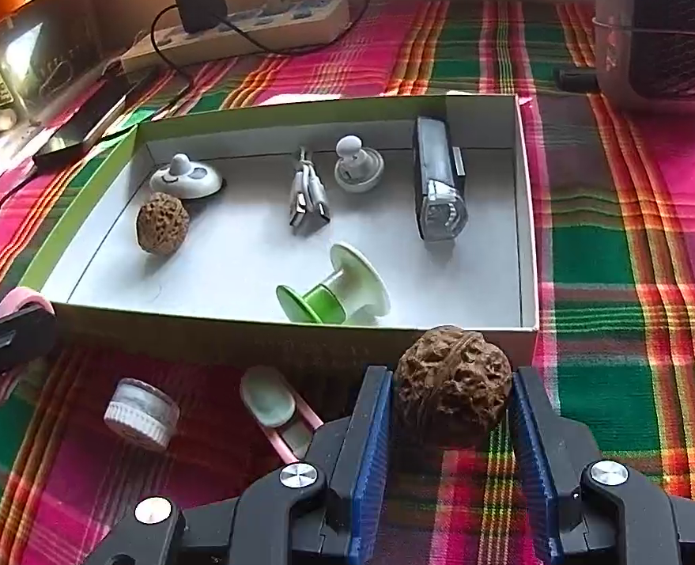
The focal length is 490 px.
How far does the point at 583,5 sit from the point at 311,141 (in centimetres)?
35.7

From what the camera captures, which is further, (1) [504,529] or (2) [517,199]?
(2) [517,199]

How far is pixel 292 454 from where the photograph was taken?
147 mm

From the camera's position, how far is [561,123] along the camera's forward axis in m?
0.267

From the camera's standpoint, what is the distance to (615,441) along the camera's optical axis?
14.2 centimetres

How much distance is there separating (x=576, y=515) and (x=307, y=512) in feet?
0.149

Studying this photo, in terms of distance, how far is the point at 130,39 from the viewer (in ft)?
1.936

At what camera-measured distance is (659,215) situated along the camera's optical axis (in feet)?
0.660

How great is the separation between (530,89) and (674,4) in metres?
0.119

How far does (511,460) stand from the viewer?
148 millimetres

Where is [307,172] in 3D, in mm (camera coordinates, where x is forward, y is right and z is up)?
(244, -21, 55)

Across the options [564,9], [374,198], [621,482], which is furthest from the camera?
[564,9]

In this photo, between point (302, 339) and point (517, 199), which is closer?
point (302, 339)

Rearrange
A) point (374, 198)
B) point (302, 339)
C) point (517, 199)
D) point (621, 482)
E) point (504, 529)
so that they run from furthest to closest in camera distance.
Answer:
1. point (374, 198)
2. point (517, 199)
3. point (302, 339)
4. point (504, 529)
5. point (621, 482)

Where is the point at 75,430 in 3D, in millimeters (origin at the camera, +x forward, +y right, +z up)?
(192, -128, -67)

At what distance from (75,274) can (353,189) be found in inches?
6.55

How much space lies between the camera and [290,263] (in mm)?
228

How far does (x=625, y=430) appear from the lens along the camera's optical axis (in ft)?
0.469

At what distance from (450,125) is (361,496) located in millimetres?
215

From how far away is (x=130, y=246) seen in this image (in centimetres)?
26.3

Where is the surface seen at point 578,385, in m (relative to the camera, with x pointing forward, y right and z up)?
(0.159, 0.082, -0.039)

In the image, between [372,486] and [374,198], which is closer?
[372,486]

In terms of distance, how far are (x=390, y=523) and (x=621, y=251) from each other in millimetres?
153
